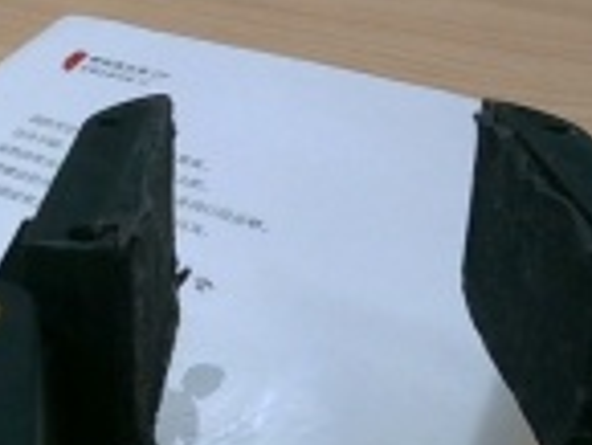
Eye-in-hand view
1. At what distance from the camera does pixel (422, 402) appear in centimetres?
17.2 centimeters
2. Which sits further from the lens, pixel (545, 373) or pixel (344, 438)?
pixel (344, 438)
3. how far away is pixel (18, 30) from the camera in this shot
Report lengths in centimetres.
32.3 centimeters
